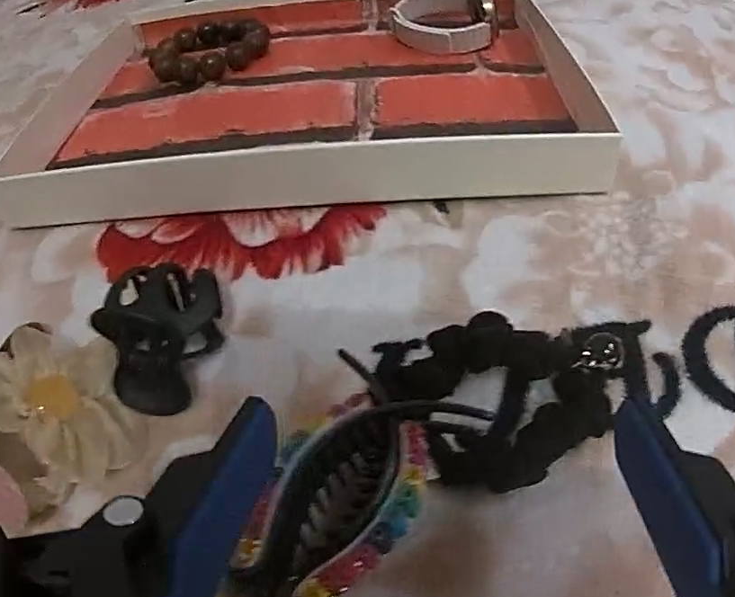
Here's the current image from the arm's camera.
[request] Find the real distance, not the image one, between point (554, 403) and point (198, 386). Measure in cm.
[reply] about 12.5 cm
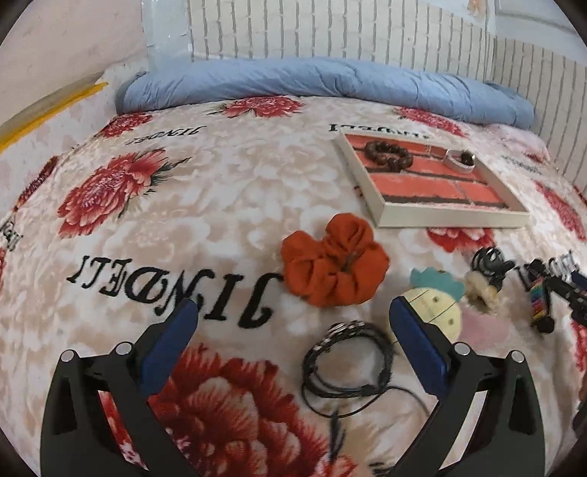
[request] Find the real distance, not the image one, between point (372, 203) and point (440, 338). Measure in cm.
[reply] about 21.2 cm
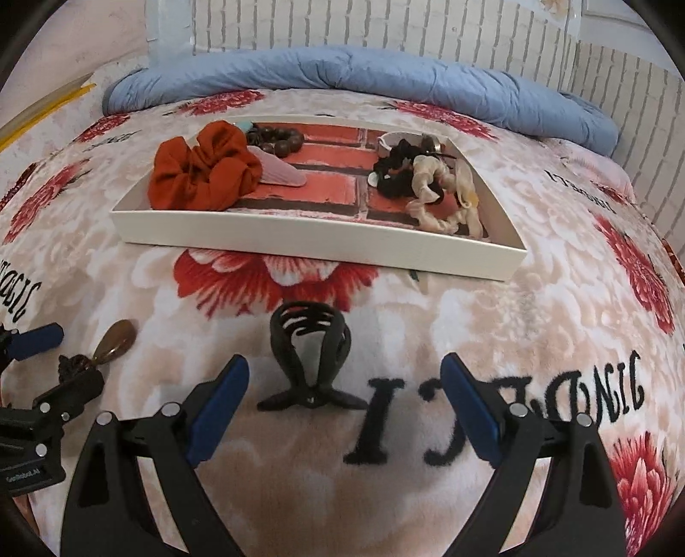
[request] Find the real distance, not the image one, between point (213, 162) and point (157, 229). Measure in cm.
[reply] about 7.3 cm
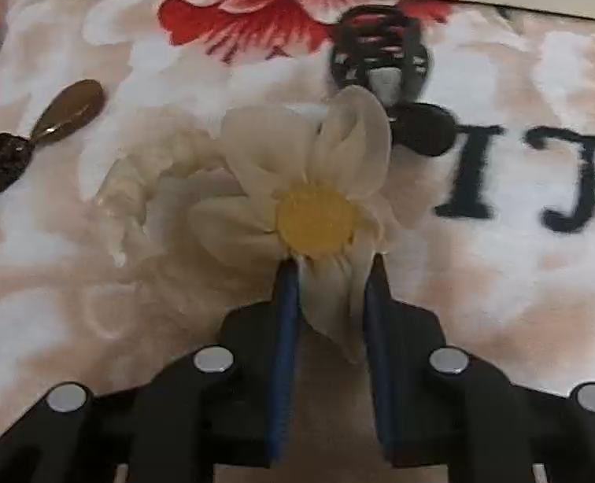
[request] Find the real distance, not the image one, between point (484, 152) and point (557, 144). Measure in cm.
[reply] about 3.1 cm
